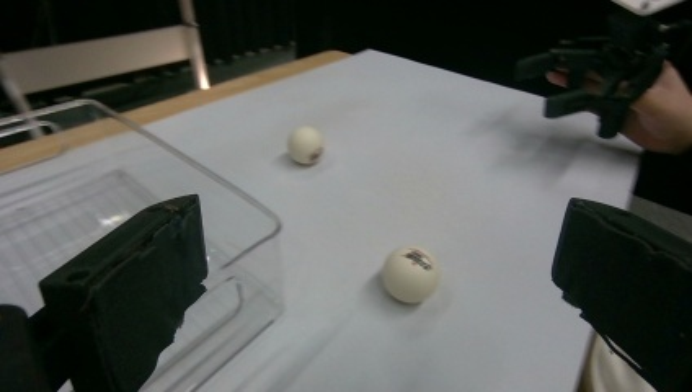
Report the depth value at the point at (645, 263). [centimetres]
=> 6.6 centimetres
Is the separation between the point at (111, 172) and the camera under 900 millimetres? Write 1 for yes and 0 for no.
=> 1
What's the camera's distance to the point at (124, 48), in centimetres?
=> 147.4 centimetres
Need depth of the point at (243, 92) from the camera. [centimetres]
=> 53.1 centimetres
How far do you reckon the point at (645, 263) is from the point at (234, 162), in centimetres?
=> 37.0 centimetres
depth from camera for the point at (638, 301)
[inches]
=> 2.7 inches
